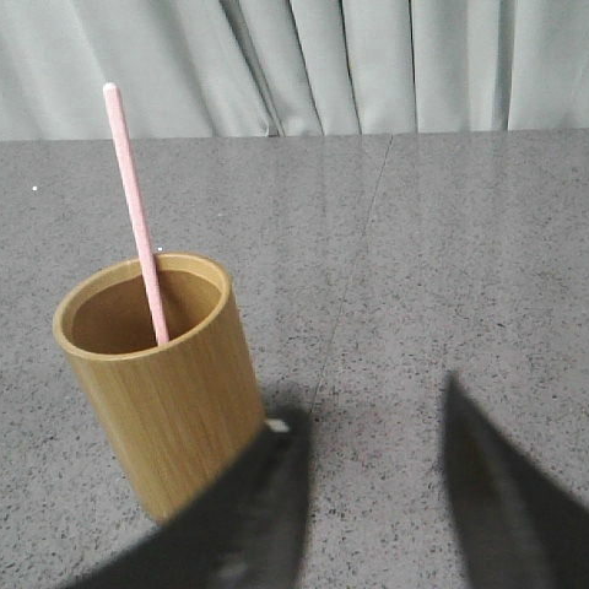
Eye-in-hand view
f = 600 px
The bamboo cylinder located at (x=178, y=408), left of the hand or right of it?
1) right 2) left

2) left

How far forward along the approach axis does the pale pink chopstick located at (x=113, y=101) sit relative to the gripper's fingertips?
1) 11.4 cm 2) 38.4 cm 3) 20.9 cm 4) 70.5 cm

3) 20.9 cm

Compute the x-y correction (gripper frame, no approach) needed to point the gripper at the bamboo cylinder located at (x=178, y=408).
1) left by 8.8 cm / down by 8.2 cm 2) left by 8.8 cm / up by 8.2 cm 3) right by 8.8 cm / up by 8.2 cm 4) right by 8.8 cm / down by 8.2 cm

1) left by 8.8 cm / down by 8.2 cm

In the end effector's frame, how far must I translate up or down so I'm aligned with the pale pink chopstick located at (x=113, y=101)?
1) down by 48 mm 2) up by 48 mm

2) up by 48 mm

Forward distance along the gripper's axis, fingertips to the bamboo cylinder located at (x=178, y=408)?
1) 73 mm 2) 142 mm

2) 142 mm

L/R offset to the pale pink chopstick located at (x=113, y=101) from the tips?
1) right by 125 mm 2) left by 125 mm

2) left by 125 mm

